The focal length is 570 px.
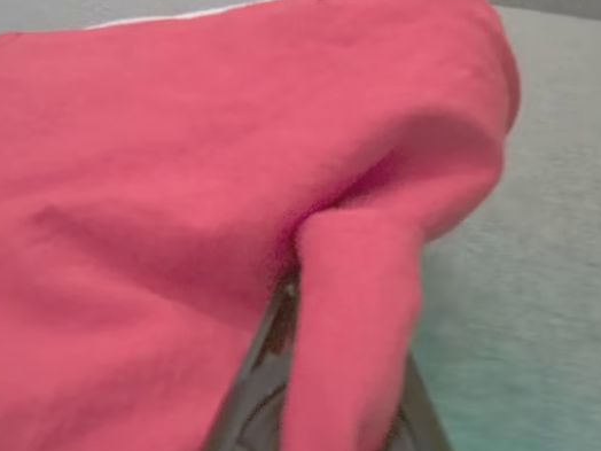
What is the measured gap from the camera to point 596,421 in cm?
12.6

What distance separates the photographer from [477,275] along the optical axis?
154 millimetres

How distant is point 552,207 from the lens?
0.173 meters

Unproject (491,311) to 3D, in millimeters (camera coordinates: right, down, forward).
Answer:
(50, 23, 146)

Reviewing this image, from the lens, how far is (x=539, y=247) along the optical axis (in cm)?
16.2

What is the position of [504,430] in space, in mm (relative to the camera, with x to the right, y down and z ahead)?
(46, 46, 124)

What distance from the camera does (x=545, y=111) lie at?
0.678ft

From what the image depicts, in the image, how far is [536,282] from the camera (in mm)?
153

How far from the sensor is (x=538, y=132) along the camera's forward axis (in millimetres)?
198

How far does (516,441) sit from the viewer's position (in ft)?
0.403

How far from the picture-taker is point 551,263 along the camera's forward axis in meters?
0.158
